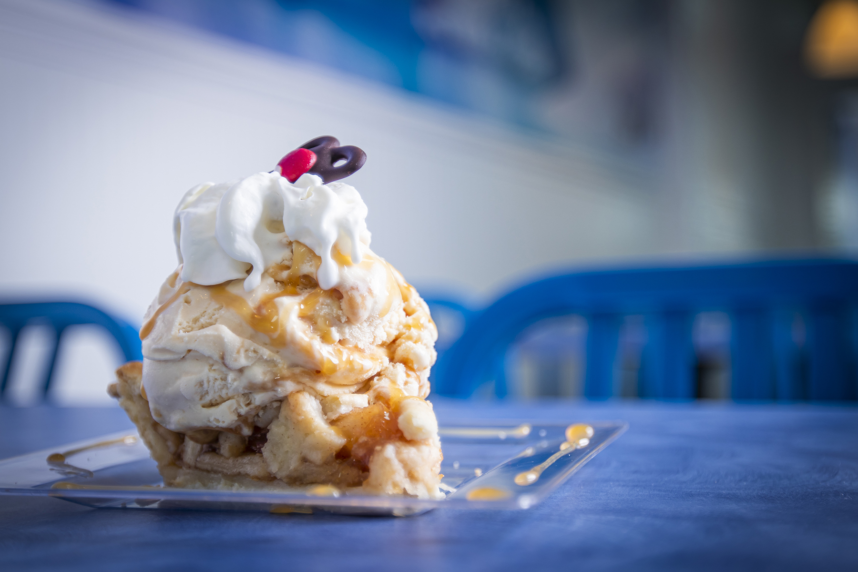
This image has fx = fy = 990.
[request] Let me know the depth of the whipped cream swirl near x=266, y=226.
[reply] around 340 mm
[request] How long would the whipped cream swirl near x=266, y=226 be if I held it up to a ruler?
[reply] around 65 mm
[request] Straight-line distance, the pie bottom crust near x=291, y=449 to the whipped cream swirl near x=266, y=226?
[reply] around 77 mm
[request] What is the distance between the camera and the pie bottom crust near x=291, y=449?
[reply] around 318 mm
